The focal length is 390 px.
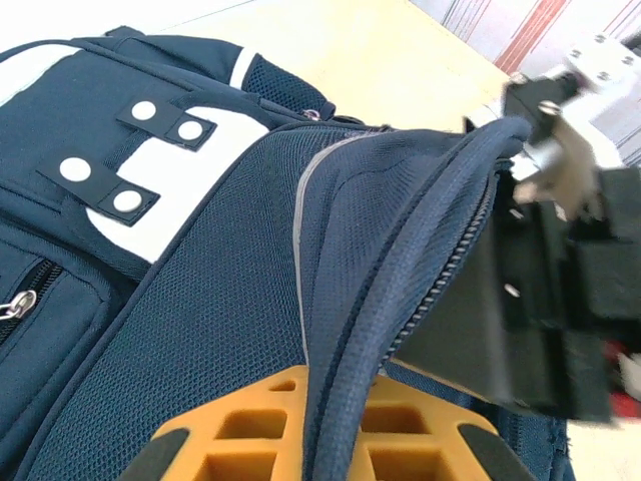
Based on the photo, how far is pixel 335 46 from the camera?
1.510ft

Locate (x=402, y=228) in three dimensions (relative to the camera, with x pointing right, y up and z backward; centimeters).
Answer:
(1.5, 0.2, -6.6)

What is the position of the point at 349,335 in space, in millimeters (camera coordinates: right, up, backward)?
(5, -16, -63)

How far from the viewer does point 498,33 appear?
1.824 ft

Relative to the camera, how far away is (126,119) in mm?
233

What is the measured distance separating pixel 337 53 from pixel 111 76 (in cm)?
27.7

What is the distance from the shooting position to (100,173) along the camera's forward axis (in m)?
0.211

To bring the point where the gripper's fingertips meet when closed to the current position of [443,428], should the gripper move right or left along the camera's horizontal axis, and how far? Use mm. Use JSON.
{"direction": "right", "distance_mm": 19}

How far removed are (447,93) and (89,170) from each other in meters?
0.400

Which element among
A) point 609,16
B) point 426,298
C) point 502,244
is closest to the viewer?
point 426,298

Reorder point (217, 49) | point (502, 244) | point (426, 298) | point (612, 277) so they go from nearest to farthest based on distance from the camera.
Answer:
point (426, 298) < point (612, 277) < point (502, 244) < point (217, 49)

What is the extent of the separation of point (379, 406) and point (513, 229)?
81 mm

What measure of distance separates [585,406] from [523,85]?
119 mm

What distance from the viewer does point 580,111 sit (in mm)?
144

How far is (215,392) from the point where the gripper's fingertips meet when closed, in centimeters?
5.9

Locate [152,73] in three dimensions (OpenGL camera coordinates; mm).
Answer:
(-109, 109, -257)

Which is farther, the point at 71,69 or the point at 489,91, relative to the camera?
the point at 489,91

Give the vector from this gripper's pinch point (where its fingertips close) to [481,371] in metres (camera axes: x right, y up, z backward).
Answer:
(0.045, -0.003, -0.015)

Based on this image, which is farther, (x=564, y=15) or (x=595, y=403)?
(x=564, y=15)

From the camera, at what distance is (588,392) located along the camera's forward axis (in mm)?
99

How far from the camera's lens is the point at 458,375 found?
0.111 m

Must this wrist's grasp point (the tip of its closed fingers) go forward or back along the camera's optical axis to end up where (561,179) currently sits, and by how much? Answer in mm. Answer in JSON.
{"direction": "forward", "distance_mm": 54}

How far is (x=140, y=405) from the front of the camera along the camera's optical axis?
0.447ft

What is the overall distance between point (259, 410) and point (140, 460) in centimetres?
2.1

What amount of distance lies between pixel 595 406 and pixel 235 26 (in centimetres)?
47.0

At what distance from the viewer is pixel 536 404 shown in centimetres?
10.4

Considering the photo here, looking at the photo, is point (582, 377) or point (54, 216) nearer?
point (582, 377)
